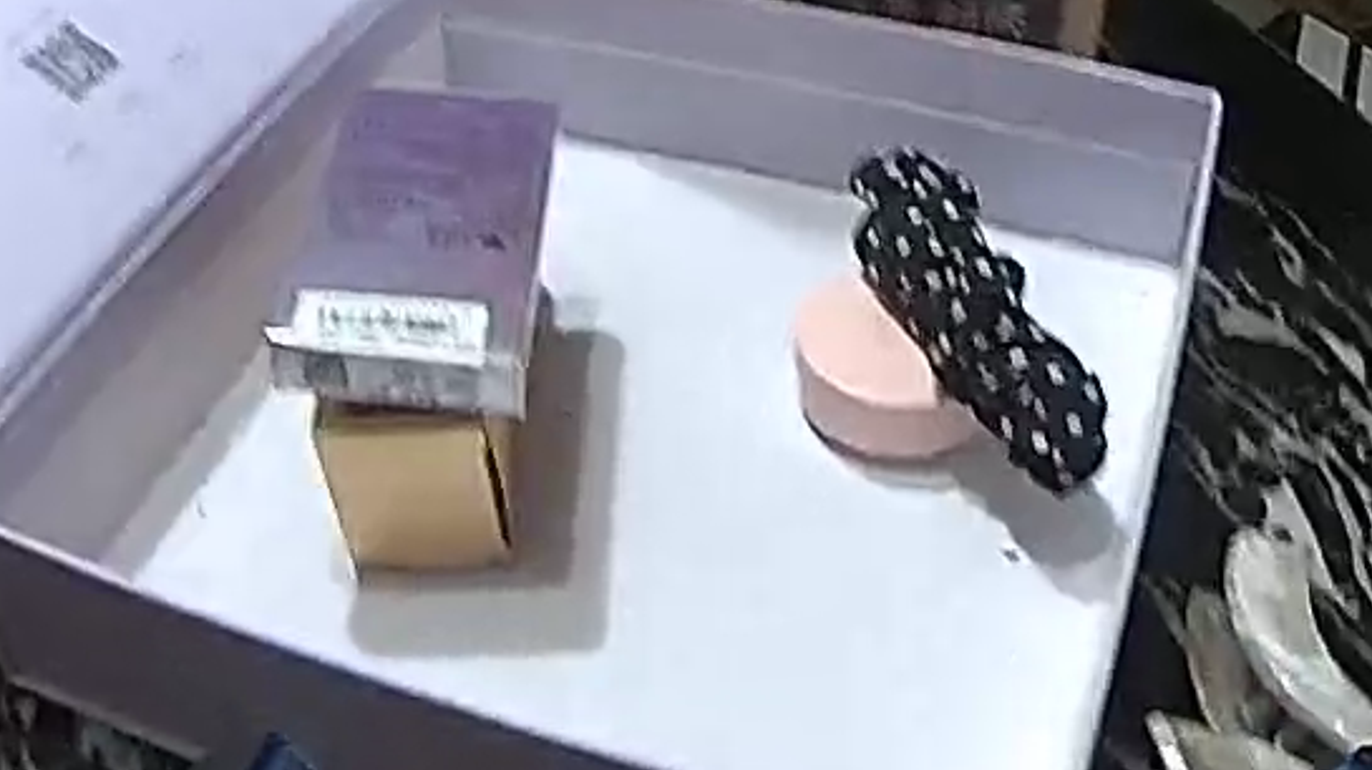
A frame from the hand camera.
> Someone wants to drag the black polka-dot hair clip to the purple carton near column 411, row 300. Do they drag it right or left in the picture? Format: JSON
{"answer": "left"}
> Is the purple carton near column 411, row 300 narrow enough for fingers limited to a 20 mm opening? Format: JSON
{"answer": false}
